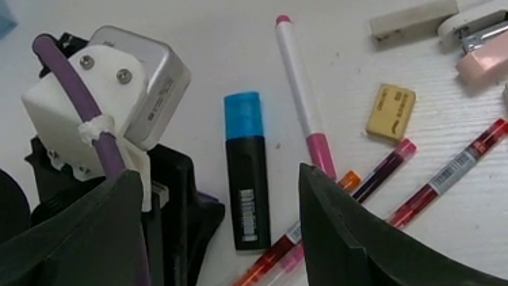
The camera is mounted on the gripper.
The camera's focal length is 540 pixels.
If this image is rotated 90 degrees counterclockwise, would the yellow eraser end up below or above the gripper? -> Above
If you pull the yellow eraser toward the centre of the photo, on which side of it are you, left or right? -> Left
